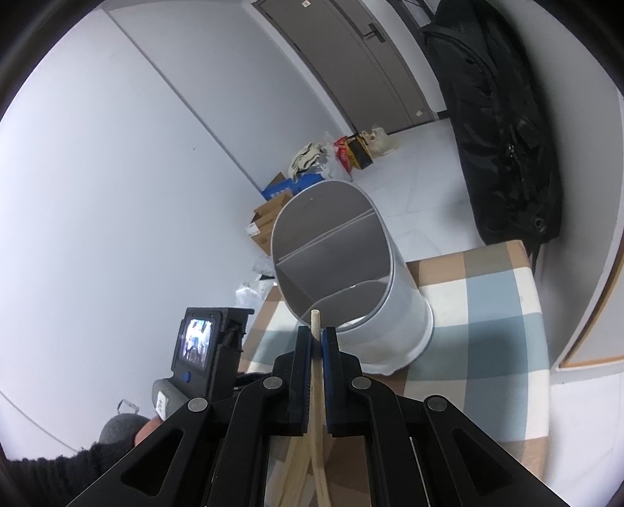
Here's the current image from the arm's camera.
Query: Give a pixel on the white divided utensil holder, and its distance along the optical axis in millimetres. If something is missing from the image, reply null.
Result: <342, 273>, 233 millimetres
Query: Along the viewing direction, how far away is the black bag? If something is missing from the image, reply null.
Result: Approximately 198 millimetres.
Query: If I'm looking through this camera, how far away is point <286, 63>?
Result: Approximately 1821 millimetres.
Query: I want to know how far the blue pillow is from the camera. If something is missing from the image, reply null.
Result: null
